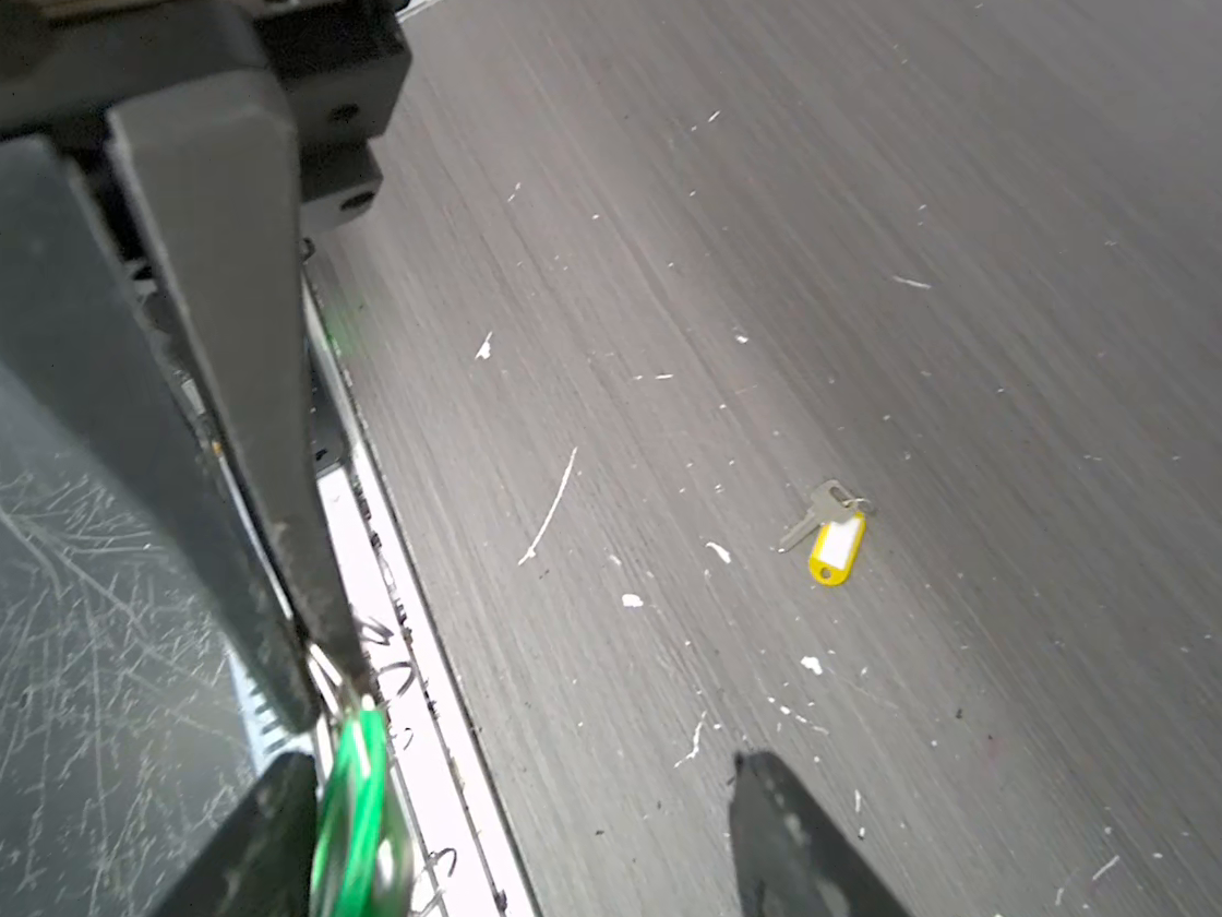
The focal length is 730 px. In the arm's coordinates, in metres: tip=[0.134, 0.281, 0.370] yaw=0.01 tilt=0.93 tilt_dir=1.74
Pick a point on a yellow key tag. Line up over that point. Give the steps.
Yellow key tag: at (836, 545)
Spot straight below the gripper: (650, 749)
Gap right in the picture ≈ 0.117 m
Gap up in the picture ≈ 0.101 m
Picture right, in the arm's axes = (cos(yaw), sin(yaw)) = (cos(0.01), sin(0.01)) = (1.000, 0.010)
Picture up, in the arm's axes = (-sin(yaw), cos(yaw)) = (-0.010, 1.000)
Move = gap right · picture right + gap up · picture up = 0.117 · (1.000, 0.010) + 0.101 · (-0.010, 1.000) = (0.116, 0.102) m
New position = tip + move = (0.134, 0.281) + (0.116, 0.102) = (0.250, 0.383) m
Distance to move = √(0.116² + 0.102²) = 0.154 m
Lined up already (within 0.02 m)? 0.154 ≥ 0.02, so no
